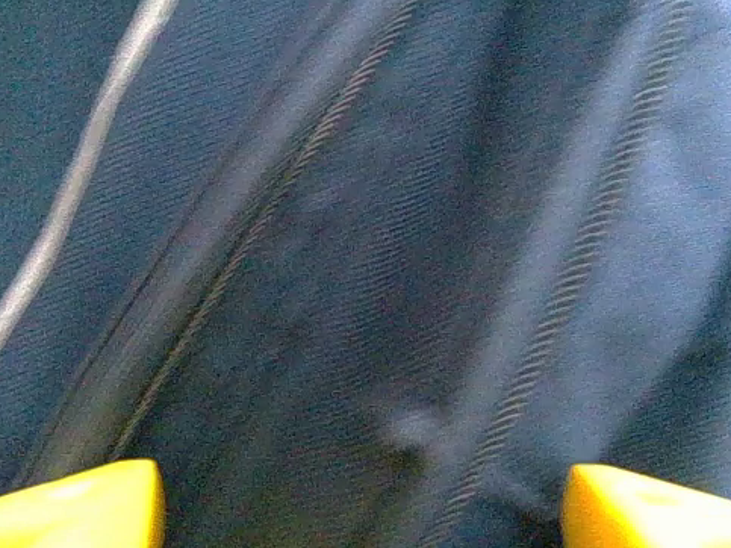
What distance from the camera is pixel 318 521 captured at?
93 millimetres

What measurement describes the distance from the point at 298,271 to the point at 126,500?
0.146 feet

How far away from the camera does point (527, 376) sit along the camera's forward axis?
91 millimetres

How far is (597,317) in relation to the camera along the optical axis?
0.332ft

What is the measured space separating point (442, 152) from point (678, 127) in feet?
0.142

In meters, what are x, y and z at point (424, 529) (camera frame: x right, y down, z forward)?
(0.009, 0.037, 0.088)

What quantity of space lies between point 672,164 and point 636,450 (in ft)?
0.170

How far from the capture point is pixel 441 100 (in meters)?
0.107

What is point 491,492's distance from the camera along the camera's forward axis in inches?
3.65

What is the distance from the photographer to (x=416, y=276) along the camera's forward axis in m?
0.101

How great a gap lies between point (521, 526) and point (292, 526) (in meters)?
0.038

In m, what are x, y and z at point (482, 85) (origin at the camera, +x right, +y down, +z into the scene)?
(0.021, -0.034, 0.107)

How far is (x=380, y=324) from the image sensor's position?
10.0 cm

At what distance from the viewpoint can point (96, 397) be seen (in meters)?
0.097

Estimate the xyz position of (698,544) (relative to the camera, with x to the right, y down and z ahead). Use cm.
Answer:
(3.8, 3.1, 6.9)

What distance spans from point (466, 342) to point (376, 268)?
0.020m

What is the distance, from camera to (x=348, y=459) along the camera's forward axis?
0.094 m

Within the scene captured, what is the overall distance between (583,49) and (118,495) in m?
0.100
